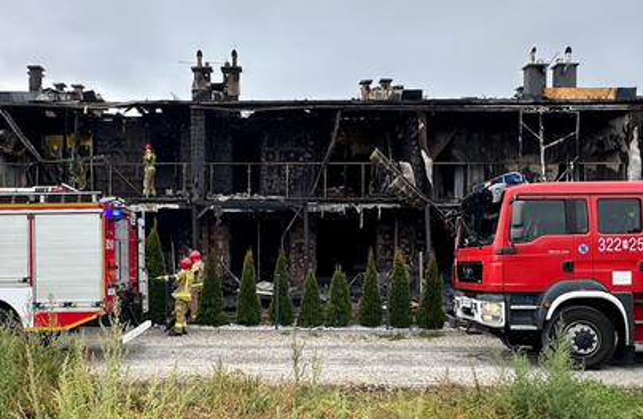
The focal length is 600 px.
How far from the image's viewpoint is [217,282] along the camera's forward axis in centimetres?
1466

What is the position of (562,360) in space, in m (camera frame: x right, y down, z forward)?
(2.10, 1.35, 5.52)

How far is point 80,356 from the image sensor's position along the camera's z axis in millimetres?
4311

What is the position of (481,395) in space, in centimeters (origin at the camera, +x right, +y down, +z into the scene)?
(152, 182, 594)

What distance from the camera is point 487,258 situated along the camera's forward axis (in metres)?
9.82

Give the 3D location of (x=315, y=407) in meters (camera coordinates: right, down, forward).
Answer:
(-0.06, 1.57, 4.71)

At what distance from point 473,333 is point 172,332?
682 cm

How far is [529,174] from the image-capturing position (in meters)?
21.3

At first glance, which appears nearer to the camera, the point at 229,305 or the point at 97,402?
the point at 97,402

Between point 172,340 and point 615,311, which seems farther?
point 172,340

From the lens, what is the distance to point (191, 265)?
13554 millimetres

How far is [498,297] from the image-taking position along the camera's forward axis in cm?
960

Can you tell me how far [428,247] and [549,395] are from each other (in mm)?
12498

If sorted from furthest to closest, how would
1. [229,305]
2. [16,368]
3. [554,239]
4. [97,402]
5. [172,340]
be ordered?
[229,305]
[172,340]
[554,239]
[16,368]
[97,402]

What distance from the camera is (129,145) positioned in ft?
68.0

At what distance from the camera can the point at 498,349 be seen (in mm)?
11369

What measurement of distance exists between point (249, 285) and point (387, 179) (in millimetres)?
6636

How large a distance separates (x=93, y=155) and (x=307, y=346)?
12439 millimetres

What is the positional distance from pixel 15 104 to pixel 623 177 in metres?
19.1

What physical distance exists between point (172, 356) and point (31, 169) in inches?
524

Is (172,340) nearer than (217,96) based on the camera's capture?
Yes

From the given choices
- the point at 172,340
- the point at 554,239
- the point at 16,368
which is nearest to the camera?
the point at 16,368

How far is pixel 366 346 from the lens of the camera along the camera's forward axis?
11.7 metres
